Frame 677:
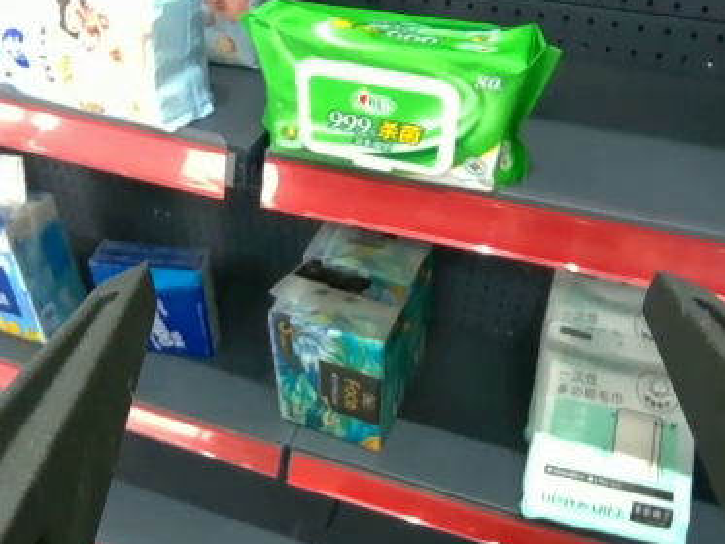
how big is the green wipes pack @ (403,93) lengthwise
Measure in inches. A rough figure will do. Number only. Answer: 7
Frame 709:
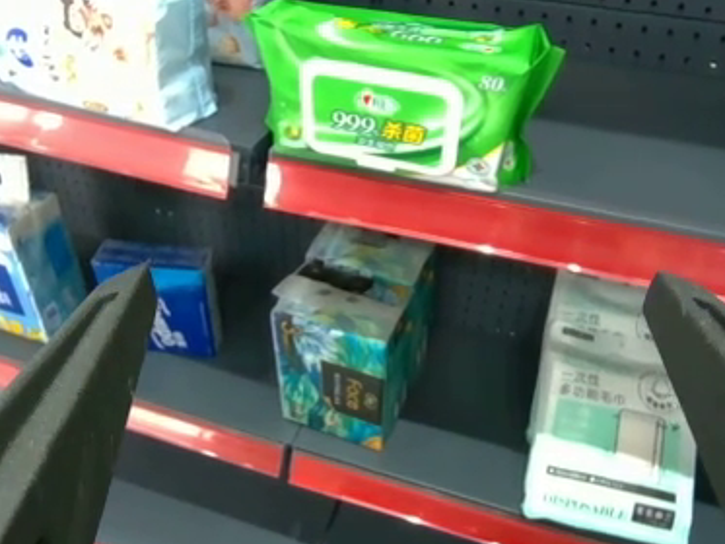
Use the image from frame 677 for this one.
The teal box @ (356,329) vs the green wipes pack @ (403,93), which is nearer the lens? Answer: green wipes pack
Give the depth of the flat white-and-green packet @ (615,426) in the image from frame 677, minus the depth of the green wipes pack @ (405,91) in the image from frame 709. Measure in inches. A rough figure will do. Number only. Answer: 11
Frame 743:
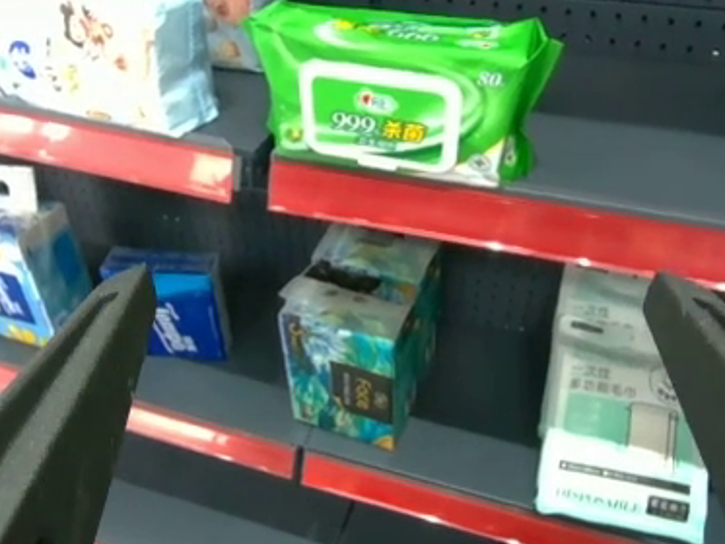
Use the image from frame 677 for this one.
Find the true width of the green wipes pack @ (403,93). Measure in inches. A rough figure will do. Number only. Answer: 4
